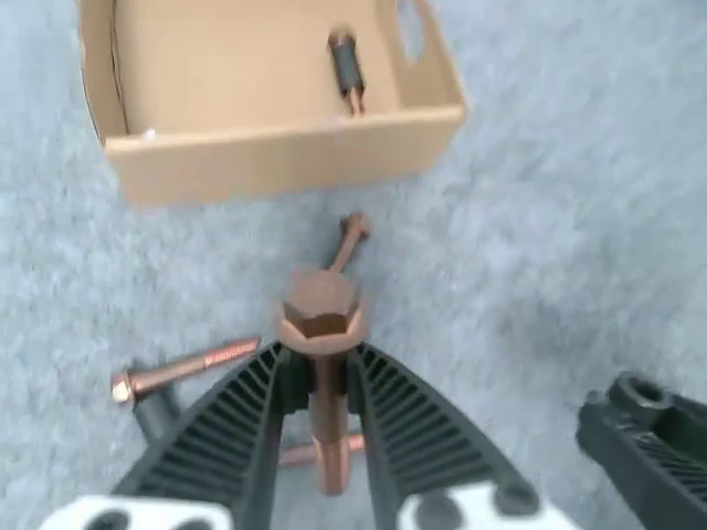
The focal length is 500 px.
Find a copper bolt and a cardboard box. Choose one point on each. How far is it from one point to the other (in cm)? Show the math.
Copper bolt: at (322, 315), depth ≈ 10.6 cm
Cardboard box: at (288, 166), depth ≈ 28.1 cm
Gap in the image plane ≈ 7.3 cm
Depth gap = 28.1 − 10.6 = 17.5 cm
Distance = √(gap in the image plane² + depth gap²) = √(7.3² + 17.5²) = 19.0 cm
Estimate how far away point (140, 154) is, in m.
0.236
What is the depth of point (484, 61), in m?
0.382
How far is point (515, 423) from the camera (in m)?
0.296
